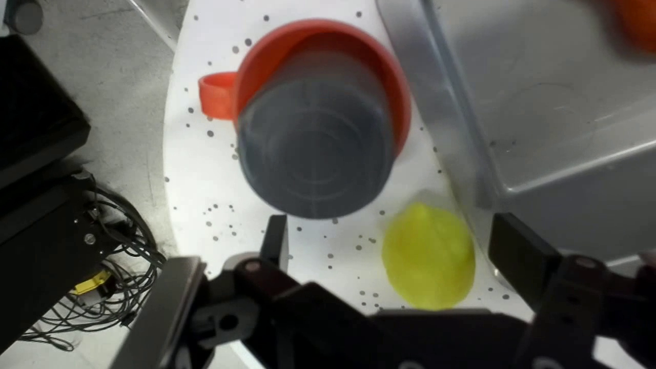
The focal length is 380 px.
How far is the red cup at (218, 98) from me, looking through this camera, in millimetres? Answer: 132 mm
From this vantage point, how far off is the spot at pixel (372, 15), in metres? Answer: 0.143 m
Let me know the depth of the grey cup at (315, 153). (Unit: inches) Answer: 3.9 in
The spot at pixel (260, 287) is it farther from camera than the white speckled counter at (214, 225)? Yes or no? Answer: no
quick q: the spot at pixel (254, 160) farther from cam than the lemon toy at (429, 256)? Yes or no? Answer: no
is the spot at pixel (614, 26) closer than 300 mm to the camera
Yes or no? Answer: yes
